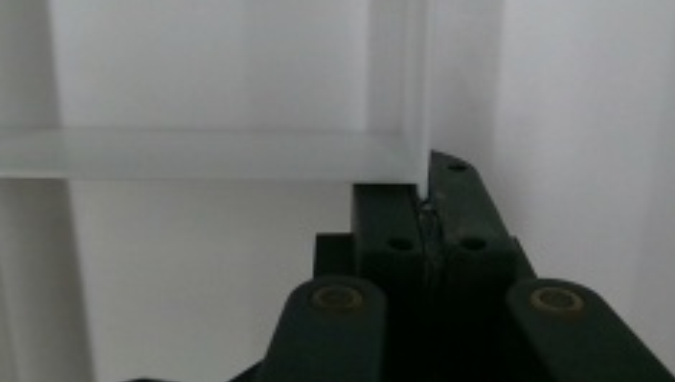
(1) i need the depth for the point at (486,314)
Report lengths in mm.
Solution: Roughly 84 millimeters.
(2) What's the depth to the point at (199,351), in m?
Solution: Roughly 0.183 meters.
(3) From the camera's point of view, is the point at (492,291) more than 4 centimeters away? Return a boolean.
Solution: True
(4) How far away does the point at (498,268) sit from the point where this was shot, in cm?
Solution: Roughly 8.2 centimeters.
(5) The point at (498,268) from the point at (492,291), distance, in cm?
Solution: Roughly 0.3 centimeters.
